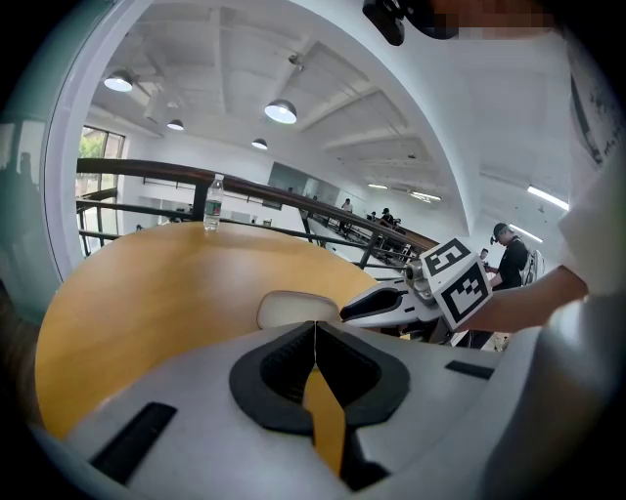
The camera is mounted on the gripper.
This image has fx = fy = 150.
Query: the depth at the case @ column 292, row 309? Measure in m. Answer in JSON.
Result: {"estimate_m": 0.25}
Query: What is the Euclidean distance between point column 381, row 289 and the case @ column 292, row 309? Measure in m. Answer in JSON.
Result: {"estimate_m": 0.16}
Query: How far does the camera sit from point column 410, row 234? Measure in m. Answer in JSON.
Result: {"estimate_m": 5.44}
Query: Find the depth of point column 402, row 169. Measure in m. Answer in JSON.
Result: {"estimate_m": 4.50}
